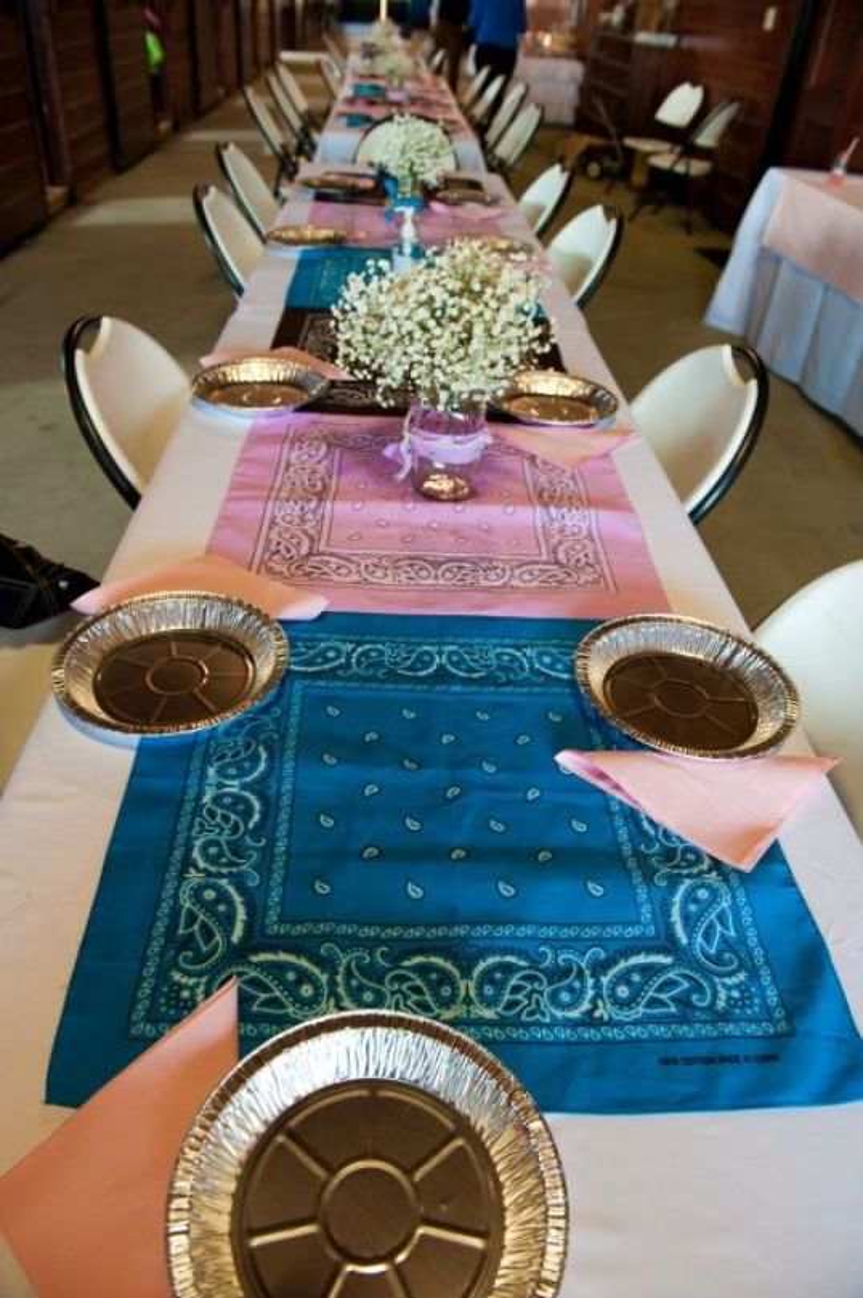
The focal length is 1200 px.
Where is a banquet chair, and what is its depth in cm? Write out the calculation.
Location: (122, 398)
Edges: (106, 318), (135, 504)
Span in pixels = √((135 − 106)² + (504 − 318)²) = 188 px
Real span ≈ 28.0 cm
Depth = focal length × real span / span in pixels = 1200 × 28.0 / 188 = 178.7 cm
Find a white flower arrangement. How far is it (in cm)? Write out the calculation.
Location: (441, 326)
Edges: (337, 337), (539, 316)
Span in pixels = √((539 − 337)² + (337 − 316)²) = 203 px
Real span ≈ 22.8 cm
Depth = focal length × real span / span in pixels = 1200 × 22.8 / 203 = 134.8 cm
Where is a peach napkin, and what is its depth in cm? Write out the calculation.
Location: (706, 795)
Edges: (559, 766), (796, 807)
Span in pixels = √((796 − 559)² + (807 − 766)²) = 241 px
Real span ≈ 21.4 cm
Depth = focal length × real span / span in pixels = 1200 × 21.4 / 241 = 106.6 cm
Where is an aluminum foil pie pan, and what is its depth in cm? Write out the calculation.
Location: (169, 663)
Edges: (52, 681), (287, 647)
Span in pixels = √((287 − 52)² + (681 − 647)²) = 237 px
Real span ≈ 23.1 cm
Depth = focal length × real span / span in pixels = 1200 × 23.1 / 237 = 117.0 cm
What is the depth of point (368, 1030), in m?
0.87
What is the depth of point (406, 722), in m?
1.14
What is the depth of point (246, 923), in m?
0.97
